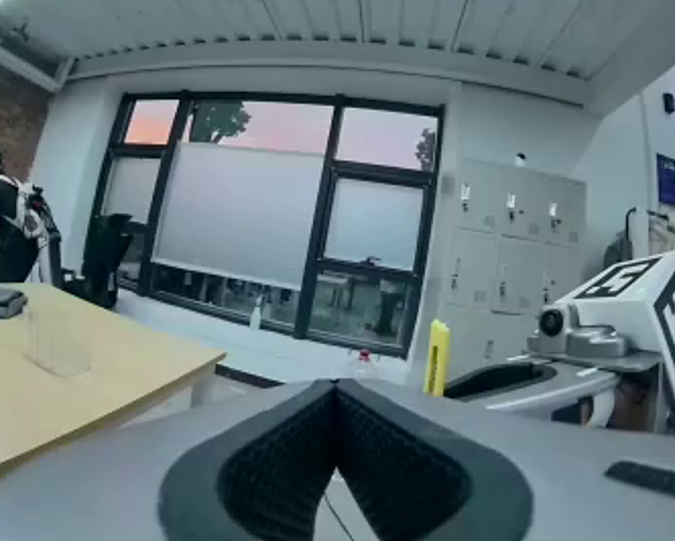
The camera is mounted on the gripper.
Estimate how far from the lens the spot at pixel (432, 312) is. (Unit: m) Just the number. 2.18
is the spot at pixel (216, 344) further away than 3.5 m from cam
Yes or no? No
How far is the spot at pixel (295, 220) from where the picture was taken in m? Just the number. 2.64
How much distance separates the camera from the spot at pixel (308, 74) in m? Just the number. 2.31
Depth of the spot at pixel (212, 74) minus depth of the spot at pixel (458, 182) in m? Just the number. 0.70
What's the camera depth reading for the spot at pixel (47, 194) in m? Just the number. 2.69
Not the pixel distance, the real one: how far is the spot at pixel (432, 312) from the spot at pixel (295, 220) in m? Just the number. 1.36
